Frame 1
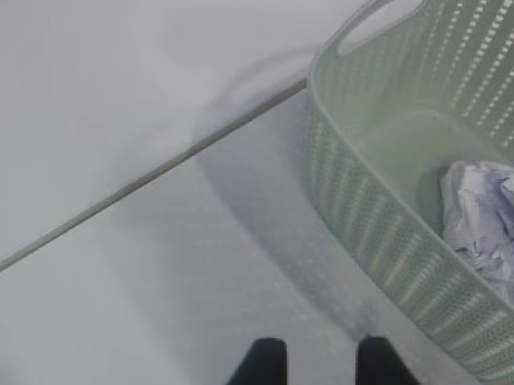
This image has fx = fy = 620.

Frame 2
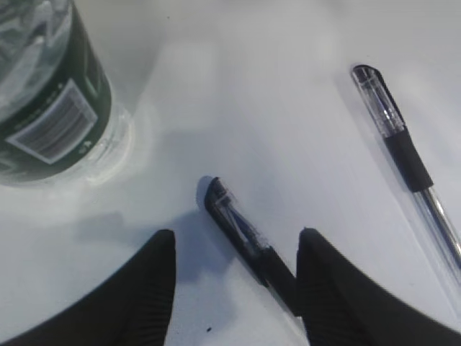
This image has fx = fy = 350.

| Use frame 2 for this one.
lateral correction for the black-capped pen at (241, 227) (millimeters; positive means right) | 2 |
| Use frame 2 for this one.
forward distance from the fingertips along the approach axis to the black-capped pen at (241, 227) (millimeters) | 34 |
